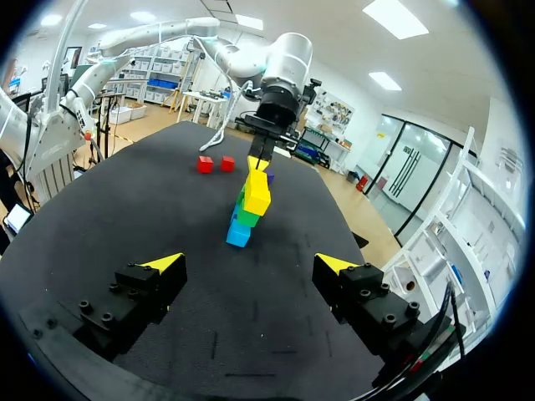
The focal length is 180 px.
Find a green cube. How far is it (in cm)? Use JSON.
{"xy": [247, 219], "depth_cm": 26.8}
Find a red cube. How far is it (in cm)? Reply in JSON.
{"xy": [205, 163], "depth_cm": 40.6}
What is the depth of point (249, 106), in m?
3.91
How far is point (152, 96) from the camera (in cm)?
348.8
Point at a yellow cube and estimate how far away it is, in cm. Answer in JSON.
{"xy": [257, 190], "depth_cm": 26.1}
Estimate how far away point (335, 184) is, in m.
3.55
